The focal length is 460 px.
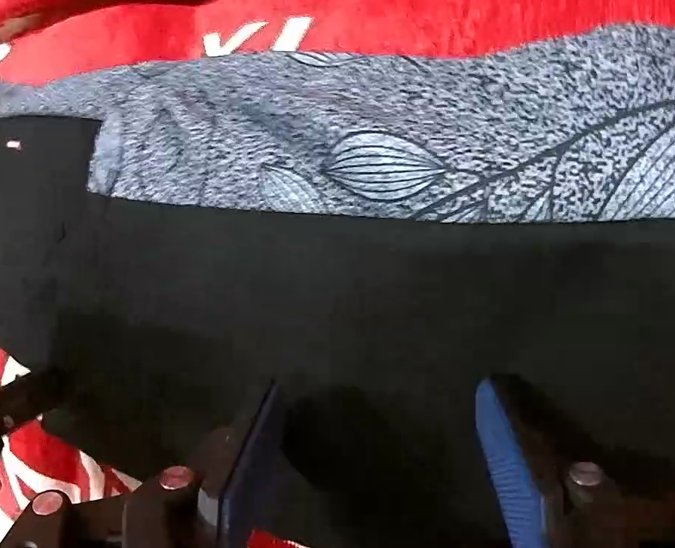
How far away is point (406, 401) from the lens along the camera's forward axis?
12.3 centimetres

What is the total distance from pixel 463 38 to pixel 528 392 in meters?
0.15

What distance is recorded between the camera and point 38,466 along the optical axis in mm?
249

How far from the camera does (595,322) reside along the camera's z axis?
0.10 m

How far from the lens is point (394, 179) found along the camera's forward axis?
0.13 metres

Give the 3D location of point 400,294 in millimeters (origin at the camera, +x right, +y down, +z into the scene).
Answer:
(17, 6, 127)

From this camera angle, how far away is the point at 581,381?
10.1 cm

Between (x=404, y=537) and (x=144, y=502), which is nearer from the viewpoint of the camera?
(x=144, y=502)

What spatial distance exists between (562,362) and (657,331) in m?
0.03

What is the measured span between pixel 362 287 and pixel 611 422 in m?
0.08

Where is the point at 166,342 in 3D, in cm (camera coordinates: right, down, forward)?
(-6.6, 2.6, 16.5)

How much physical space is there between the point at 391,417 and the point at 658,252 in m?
0.09

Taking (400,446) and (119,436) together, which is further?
(119,436)

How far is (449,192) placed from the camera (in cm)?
11.9

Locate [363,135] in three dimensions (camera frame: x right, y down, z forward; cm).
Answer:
(0.7, -4.1, 13.2)

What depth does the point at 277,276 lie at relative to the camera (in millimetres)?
147

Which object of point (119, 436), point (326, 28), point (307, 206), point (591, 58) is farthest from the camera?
point (326, 28)

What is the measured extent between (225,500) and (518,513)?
0.06 metres

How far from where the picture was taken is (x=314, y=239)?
142 mm

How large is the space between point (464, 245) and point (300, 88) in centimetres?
8.3

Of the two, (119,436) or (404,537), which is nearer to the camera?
(404,537)

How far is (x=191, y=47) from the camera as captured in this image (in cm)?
27.7

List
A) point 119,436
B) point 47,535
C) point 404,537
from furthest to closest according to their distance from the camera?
point 119,436 → point 404,537 → point 47,535
